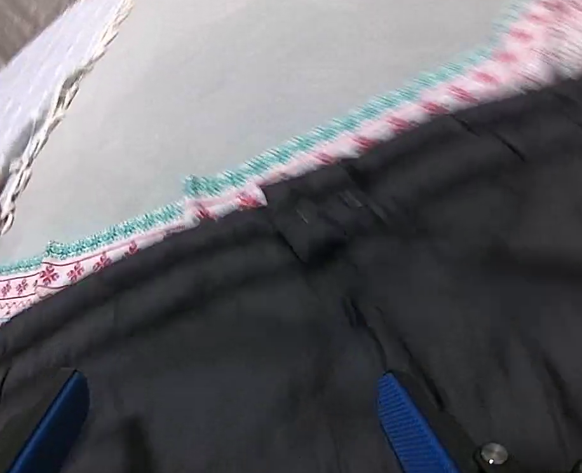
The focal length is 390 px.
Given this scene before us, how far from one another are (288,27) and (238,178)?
19.0 cm

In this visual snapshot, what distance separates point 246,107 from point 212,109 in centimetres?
3.3

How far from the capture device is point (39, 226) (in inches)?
12.05

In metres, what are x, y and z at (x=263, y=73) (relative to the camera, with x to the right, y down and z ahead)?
(-0.019, -0.133, 0.302)

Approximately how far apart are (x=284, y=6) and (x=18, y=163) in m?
0.357

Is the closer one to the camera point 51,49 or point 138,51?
point 138,51

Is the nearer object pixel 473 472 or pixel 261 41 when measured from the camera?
pixel 473 472

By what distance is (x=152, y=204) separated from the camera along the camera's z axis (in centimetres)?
25.9

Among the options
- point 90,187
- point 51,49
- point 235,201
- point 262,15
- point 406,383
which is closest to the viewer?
point 406,383

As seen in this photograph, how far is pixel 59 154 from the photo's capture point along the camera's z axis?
36.4cm

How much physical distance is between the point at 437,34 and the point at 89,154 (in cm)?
32.3

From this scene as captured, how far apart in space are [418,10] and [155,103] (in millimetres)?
254

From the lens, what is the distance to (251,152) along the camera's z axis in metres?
0.251

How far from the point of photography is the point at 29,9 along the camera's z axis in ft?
4.488

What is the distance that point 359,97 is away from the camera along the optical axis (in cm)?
24.8

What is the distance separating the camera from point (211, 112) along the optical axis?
0.295 m

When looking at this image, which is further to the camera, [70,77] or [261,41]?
[70,77]

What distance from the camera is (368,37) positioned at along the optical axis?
28.7cm

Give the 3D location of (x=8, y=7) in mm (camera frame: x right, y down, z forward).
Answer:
(-1265, -1151, 1281)

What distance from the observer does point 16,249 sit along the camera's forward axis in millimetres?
301

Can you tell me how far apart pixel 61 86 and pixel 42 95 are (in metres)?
0.056

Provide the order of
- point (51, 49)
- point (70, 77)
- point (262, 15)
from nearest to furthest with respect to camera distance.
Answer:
point (262, 15) → point (70, 77) → point (51, 49)

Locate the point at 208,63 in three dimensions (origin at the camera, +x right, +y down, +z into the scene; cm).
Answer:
(-7.3, -16.5, 34.4)
